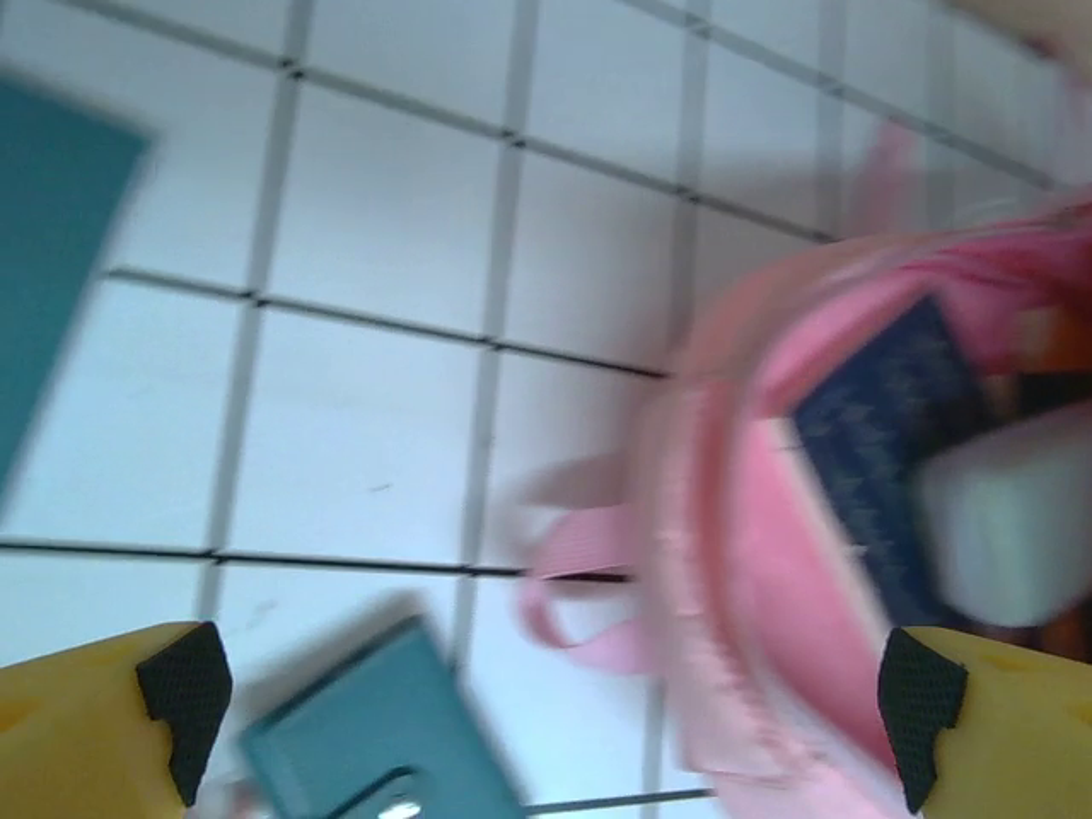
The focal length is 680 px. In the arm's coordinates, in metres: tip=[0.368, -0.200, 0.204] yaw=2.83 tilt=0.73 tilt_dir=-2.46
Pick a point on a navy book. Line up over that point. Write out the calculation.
Navy book: at (905, 400)
Going straight down, the gripper lands at: (333, 558)
Offset right in the image ≈ 0.244 m
Offset up in the image ≈ 0.069 m
Image right, in the arm's axes = (cos(yaw), sin(yaw)) = (cos(2.83), sin(2.83)) = (-0.952, 0.307)
Image up, in the arm's axes = (-sin(yaw), cos(yaw)) = (-0.307, -0.952)
Move = offset right · image right + offset up · image up = 0.244 · (-0.952, 0.307) + 0.069 · (-0.307, -0.952) = (-0.253, 0.009) m
Goal = tip + move = (0.368, -0.200) + (-0.253, 0.009) = (0.115, -0.191) m
Distance to move = √((-0.253)² + 0.009²) = 0.253 m
Lined up before the move (within 0.02 m)? 0.253 ≥ 0.02, so no
